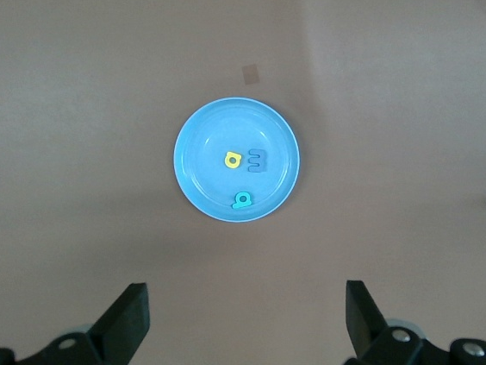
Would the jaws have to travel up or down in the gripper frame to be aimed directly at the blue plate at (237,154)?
Move up.
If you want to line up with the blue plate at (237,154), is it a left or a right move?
From what I can see, left.
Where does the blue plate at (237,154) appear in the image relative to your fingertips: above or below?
In the image, the blue plate at (237,154) is above the fingertips.
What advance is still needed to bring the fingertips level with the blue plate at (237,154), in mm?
382 mm or so.
